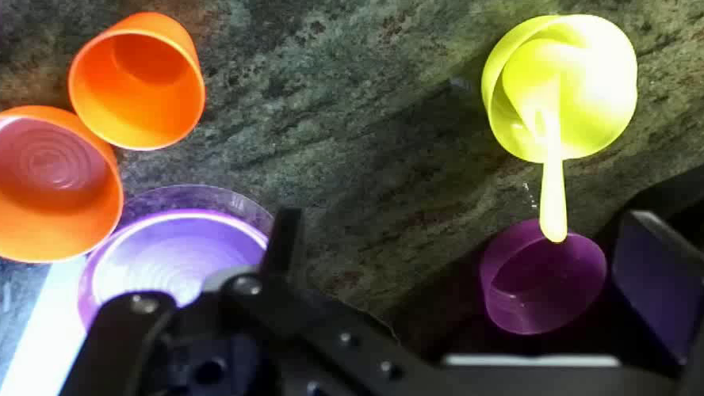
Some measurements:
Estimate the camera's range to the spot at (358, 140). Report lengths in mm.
487mm
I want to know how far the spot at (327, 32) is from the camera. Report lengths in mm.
433mm
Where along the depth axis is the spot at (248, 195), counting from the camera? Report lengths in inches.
19.5in
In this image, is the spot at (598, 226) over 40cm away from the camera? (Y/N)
Y
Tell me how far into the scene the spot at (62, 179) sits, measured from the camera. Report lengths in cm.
45.6cm
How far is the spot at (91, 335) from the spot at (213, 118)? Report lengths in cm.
36.8cm
